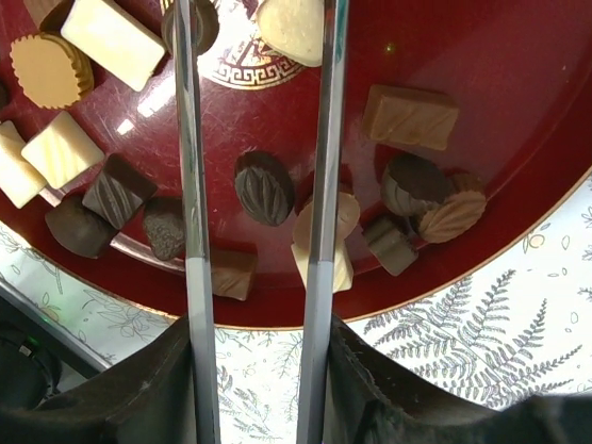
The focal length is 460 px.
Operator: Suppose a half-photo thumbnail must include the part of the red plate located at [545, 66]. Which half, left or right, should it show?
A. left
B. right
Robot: B
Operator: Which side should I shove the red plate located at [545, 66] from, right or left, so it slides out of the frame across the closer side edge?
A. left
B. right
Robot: A
